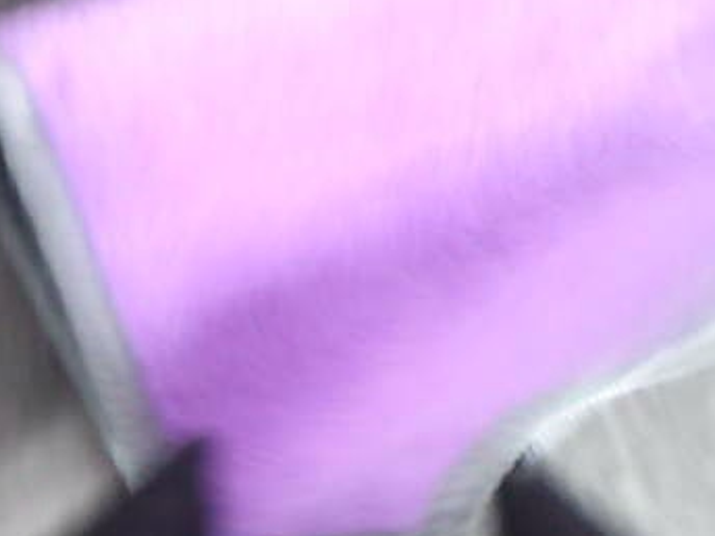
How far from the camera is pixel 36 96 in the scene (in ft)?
0.464

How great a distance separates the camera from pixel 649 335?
0.225 metres

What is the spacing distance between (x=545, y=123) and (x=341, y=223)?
57mm

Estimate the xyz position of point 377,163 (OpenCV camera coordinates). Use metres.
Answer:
(0.004, -0.020, 0.180)

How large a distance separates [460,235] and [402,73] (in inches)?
1.39

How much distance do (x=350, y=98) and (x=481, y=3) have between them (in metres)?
0.039

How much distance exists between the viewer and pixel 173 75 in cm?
15.4

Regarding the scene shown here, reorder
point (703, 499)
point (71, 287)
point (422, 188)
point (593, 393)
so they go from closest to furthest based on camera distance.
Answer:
point (71, 287) < point (422, 188) < point (593, 393) < point (703, 499)

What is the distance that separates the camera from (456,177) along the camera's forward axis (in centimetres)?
19.2

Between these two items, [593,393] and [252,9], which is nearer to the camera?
[252,9]

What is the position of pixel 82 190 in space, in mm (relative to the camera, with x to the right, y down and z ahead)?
(-43, -12, 147)

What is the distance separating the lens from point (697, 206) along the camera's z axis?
0.757 feet

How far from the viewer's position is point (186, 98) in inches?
6.12

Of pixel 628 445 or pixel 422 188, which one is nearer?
pixel 422 188

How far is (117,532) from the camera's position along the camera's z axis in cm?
9.5

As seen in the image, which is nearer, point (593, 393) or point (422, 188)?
point (422, 188)

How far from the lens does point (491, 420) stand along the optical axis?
0.197 meters

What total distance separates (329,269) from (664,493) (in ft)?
0.378

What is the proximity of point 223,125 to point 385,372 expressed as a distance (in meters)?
0.057

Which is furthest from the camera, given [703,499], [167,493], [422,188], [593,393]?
[703,499]

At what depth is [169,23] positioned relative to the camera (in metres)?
0.153

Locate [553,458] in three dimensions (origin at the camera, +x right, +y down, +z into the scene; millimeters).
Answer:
(45, 43, 218)

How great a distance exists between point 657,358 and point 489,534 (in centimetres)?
13.7
